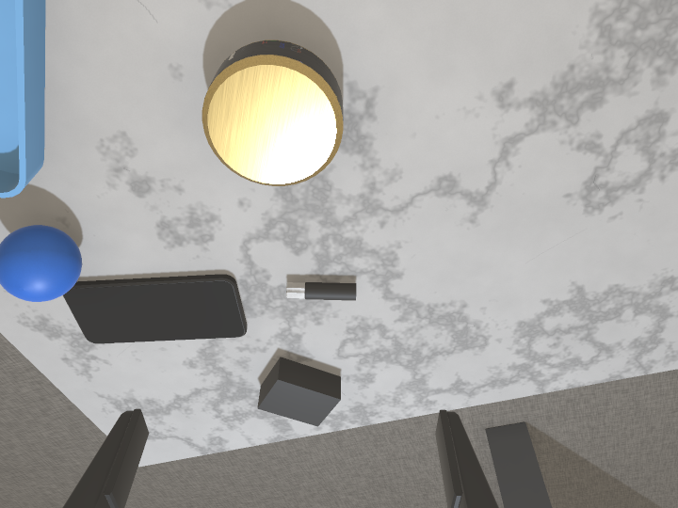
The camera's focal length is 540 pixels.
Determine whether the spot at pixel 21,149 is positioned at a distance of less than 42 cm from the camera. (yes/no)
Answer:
yes
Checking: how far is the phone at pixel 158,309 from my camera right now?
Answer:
Close to 45.3 cm.
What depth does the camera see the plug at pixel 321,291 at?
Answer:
About 43.5 cm from the camera.
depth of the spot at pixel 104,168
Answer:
Maybe 37.9 cm.
